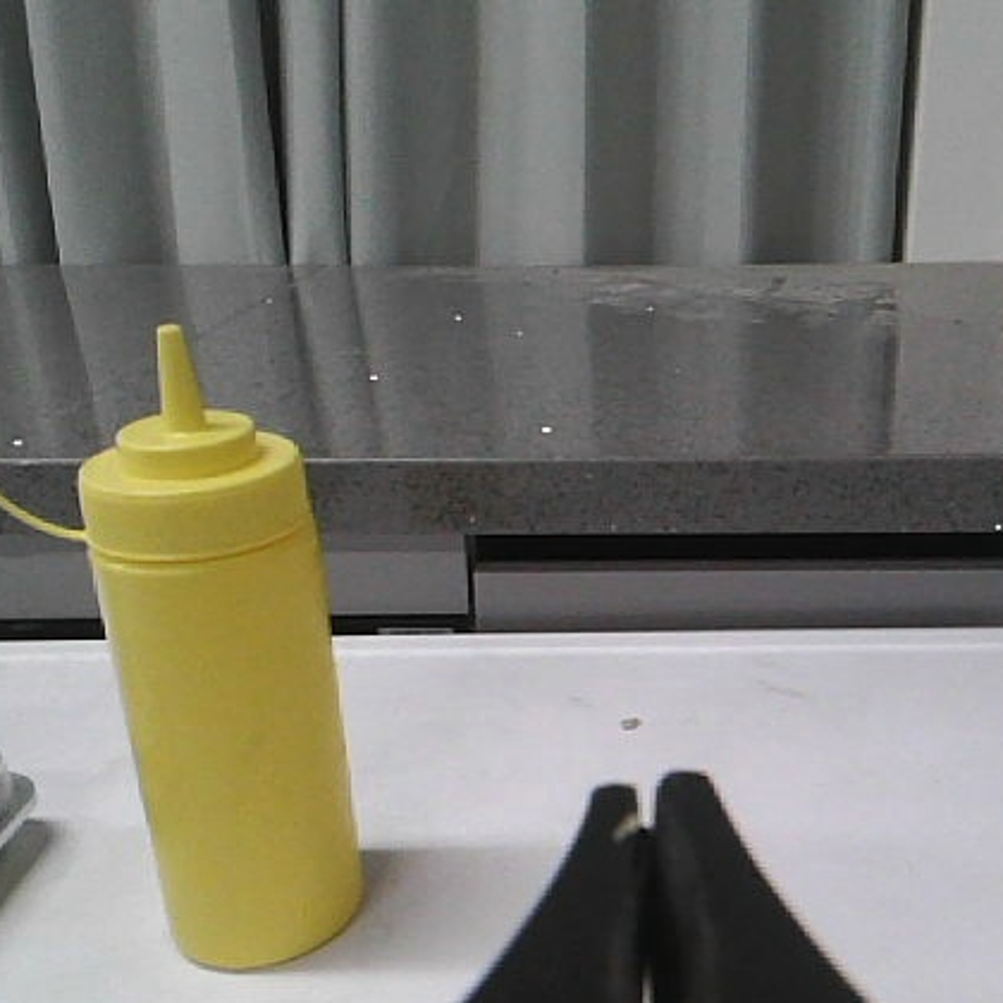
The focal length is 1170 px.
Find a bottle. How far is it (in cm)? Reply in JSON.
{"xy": [197, 512], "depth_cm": 32.2}
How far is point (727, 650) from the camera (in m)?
0.58
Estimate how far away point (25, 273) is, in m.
1.06
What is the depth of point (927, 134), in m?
1.10
